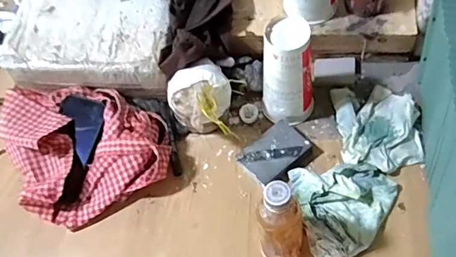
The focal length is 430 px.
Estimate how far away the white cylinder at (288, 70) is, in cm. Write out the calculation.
Edge pixels: (289, 16), (289, 123)
Physical size ≈ 15.9 cm
Size in pixels = 123 - 16 = 107 px
Depth = focal length * physical size / size in pixels = 430 * 15.9 / 107 = 63.9 cm
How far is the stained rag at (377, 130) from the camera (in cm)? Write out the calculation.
Edge pixels: (337, 130), (419, 130)
Physical size ≈ 12.8 cm
Size in pixels = 419 - 337 = 82 px
Depth = focal length * physical size / size in pixels = 430 * 12.8 / 82 = 67.1 cm
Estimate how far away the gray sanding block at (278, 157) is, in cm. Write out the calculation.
Edge pixels: (249, 174), (300, 133)
Physical size ≈ 10.1 cm
Size in pixels = sqrt((300 - 249)^2 + (174 - 133)^2) = 65 px
Depth = focal length * physical size / size in pixels = 430 * 10.1 / 65 = 66.8 cm
